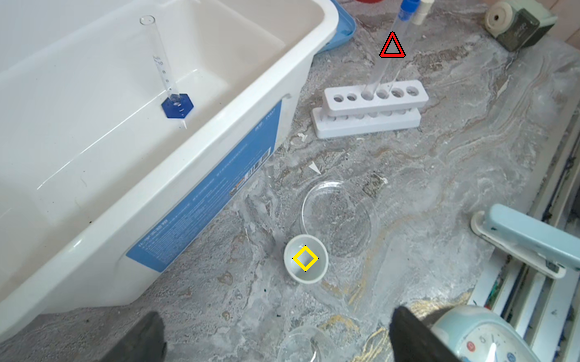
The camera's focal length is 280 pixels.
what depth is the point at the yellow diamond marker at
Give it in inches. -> 12.4
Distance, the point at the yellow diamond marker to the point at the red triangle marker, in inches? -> 9.6
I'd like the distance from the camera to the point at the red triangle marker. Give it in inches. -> 12.2
